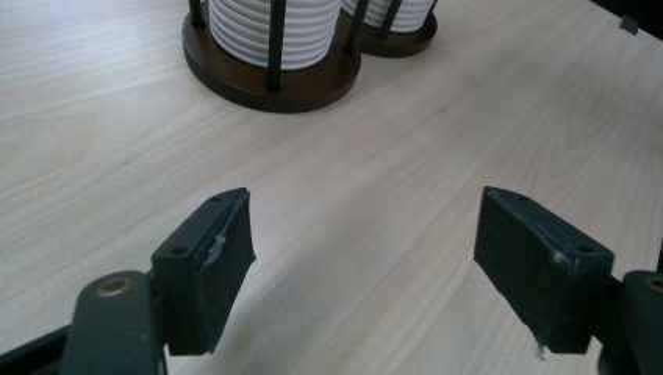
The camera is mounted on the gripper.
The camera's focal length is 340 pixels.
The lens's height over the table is 133 mm.
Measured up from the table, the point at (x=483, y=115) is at 0 mm.
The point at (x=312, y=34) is 33 mm above the table.
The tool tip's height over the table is 41 mm.
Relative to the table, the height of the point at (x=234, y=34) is 25 mm.
